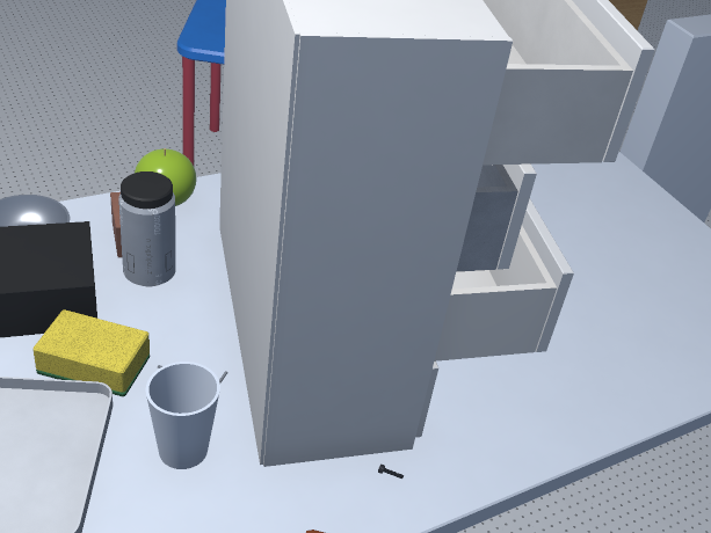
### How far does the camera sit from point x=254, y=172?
roughly 88.4 centimetres

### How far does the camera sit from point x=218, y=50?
roughly 208.9 centimetres

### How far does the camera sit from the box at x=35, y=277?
roughly 103.7 centimetres

